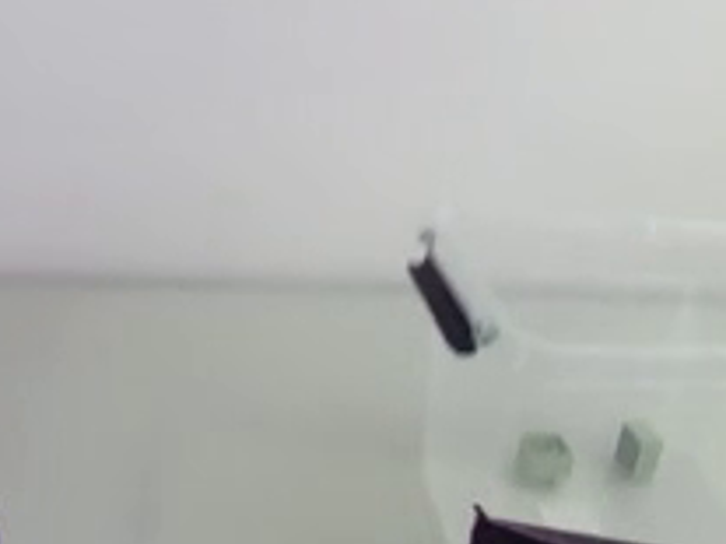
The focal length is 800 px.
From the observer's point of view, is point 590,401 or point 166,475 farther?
point 166,475

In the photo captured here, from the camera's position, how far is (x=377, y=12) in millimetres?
702

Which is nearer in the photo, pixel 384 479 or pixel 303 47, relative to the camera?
pixel 384 479

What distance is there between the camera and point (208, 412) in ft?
1.871

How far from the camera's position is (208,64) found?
2.280ft

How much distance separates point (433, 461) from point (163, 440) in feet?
0.623

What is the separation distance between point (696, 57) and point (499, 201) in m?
0.268

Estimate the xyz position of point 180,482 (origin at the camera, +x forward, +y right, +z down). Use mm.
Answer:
(493, -116, 137)

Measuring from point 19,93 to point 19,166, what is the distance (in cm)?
7.3

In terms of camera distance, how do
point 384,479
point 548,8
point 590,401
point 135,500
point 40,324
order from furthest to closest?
point 548,8, point 40,324, point 384,479, point 135,500, point 590,401

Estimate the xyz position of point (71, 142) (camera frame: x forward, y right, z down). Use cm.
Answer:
(69.9, -26.7, -12.5)

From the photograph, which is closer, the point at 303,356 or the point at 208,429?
the point at 208,429

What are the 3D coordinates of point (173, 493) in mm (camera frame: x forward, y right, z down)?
(483, -119, 141)

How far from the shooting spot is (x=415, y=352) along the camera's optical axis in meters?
0.693

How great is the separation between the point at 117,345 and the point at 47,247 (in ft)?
0.538

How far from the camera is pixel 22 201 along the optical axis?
71.3 centimetres

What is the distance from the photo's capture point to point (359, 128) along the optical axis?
745 millimetres

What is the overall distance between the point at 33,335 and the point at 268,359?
20.6cm

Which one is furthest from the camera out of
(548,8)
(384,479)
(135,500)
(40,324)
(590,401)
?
(548,8)

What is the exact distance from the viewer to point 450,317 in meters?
0.391

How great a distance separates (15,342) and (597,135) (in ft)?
1.956

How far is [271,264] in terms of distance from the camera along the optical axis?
0.786 metres

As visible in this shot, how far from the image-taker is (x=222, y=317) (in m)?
0.710
